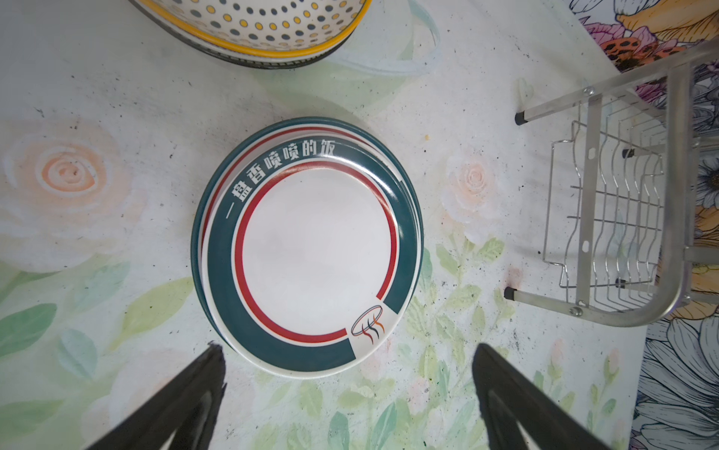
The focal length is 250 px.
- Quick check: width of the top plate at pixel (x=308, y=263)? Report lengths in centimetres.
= 19.1
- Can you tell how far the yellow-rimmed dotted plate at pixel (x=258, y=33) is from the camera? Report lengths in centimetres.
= 18.7
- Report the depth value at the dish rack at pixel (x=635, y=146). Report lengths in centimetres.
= 49.7
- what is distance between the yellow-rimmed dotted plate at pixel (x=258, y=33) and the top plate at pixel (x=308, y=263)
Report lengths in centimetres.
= 17.3
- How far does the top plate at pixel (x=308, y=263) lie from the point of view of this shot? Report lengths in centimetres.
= 22.9
